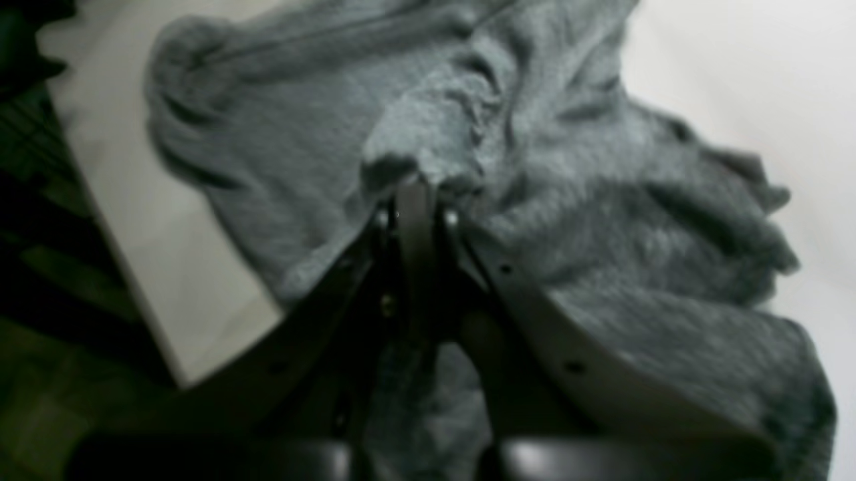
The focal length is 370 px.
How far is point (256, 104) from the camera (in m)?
0.27
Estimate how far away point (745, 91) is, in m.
0.23
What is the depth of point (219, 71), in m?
0.28
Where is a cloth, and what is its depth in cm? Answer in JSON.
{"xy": [610, 232], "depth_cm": 18.6}
